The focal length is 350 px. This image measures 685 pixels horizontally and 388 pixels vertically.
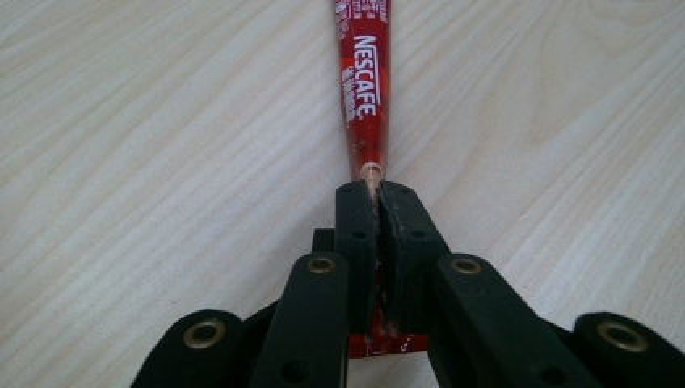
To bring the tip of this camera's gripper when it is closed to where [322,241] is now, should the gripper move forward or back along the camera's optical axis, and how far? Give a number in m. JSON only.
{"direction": "back", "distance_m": 0.027}

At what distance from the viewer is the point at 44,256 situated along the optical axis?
11.8cm

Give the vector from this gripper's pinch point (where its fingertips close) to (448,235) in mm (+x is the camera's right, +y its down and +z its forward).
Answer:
(27, 7, 6)

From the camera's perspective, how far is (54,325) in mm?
110

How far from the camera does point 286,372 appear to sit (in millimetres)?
50

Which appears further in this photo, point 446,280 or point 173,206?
point 173,206

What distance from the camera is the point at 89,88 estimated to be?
0.465 ft

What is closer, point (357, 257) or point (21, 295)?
point (357, 257)

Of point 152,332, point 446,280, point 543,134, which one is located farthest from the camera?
point 543,134

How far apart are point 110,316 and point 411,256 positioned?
99 millimetres

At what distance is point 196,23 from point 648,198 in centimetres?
19.1

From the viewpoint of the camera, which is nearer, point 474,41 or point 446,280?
point 446,280

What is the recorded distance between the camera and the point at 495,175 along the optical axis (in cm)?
12.7

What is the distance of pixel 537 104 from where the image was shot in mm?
137

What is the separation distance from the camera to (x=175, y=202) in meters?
0.124

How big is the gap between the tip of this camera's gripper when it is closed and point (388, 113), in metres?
0.038

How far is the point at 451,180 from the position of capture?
0.415 ft

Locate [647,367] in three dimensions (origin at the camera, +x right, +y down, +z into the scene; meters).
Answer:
(0.045, 0.026, 0.051)

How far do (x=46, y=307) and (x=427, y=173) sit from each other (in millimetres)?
135

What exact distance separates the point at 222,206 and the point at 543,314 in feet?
0.369

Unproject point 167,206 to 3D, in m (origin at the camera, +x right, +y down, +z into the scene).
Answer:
(-0.062, 0.004, 0.124)

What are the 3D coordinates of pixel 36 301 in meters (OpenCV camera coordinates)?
(-0.100, 0.035, 0.113)

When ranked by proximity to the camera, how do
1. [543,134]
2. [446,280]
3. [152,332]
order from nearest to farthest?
[446,280] < [152,332] < [543,134]

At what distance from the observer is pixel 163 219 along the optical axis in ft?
0.401

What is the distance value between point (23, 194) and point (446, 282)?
14.9cm

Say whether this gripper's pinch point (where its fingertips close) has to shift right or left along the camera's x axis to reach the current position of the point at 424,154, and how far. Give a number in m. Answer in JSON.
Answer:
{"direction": "right", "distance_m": 0.021}
